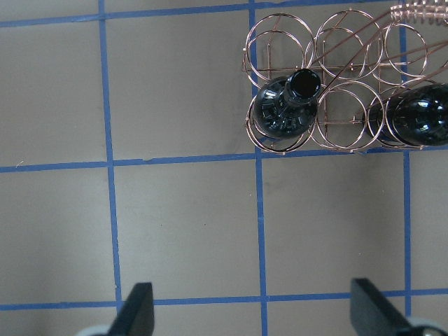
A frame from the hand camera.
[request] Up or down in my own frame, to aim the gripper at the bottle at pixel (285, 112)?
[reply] Up
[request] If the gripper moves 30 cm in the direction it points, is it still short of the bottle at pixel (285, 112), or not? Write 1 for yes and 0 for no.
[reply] 0
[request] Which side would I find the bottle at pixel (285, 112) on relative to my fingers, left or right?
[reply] Right
